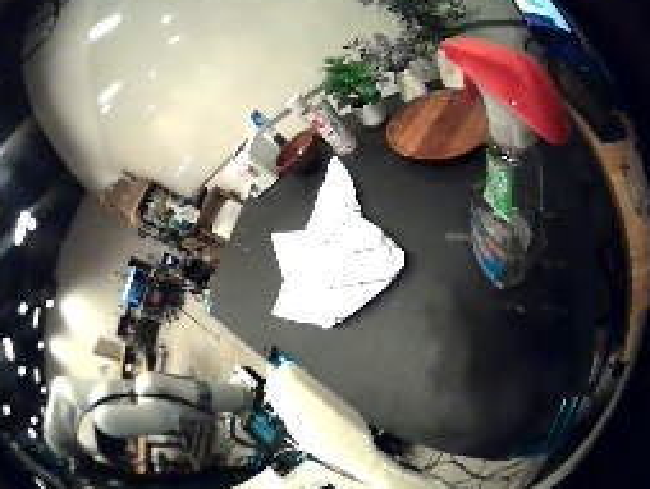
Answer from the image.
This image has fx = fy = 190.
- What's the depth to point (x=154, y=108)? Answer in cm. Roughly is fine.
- ~79 cm
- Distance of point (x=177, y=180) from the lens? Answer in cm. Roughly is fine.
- ~155 cm
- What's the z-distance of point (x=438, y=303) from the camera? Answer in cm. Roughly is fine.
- ~27 cm
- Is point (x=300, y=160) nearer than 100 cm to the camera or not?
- yes
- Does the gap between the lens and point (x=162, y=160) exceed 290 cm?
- no
